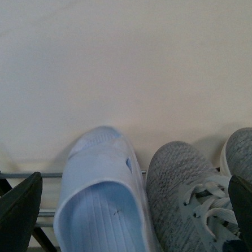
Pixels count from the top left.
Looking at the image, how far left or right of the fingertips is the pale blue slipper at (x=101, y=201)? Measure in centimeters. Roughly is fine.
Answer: About 3 centimeters left.
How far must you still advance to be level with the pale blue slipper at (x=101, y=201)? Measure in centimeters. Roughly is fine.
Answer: 10 centimeters or so.
